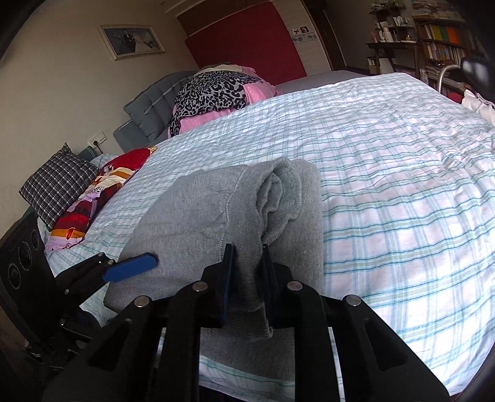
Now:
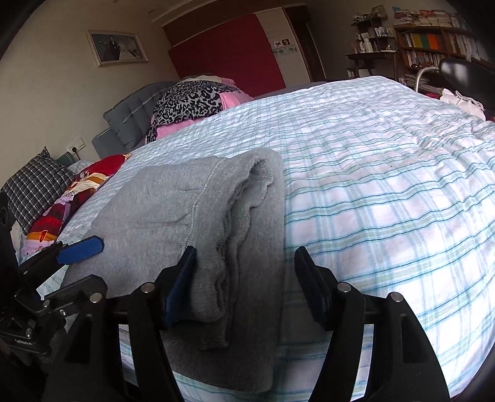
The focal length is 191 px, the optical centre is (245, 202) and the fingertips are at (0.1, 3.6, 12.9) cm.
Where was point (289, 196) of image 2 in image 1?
[328, 213]
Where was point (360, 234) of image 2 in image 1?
[387, 257]
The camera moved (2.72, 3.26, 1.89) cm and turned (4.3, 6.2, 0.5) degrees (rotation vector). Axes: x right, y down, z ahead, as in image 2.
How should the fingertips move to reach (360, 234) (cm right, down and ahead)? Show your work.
Same point in image 1: (387, 257)
Lens distortion: too large to triangulate
Estimated depth ≈ 11.4 cm
Right of the camera ≈ 8.1 cm
Down from the camera ≈ 2.3 cm
Offset = (right, down, depth) − fingertips = (8.1, 2.3, 11.4) − (0.1, 3.6, 12.9) = (8.0, -1.3, -1.5) cm
Between the fingers? no
